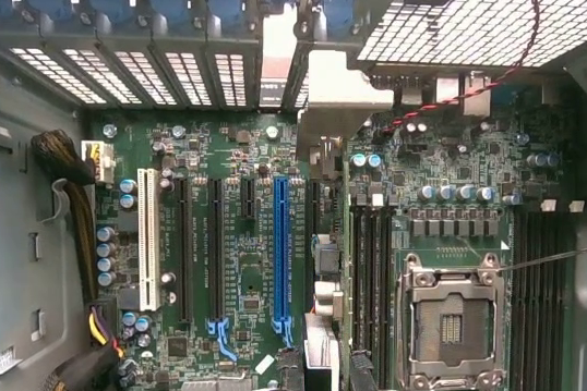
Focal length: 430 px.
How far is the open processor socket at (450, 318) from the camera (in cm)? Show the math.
Real span ≈ 8.3 cm
Opposite edges: (450, 268), (450, 390)
Span in the image = 390 - 268 = 122 px
Distance = focal length × real span / span in the image = 430 × 8.3 / 122 = 29.3 cm
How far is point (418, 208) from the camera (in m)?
0.286
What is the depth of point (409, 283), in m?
0.286
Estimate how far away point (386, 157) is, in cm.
28.2
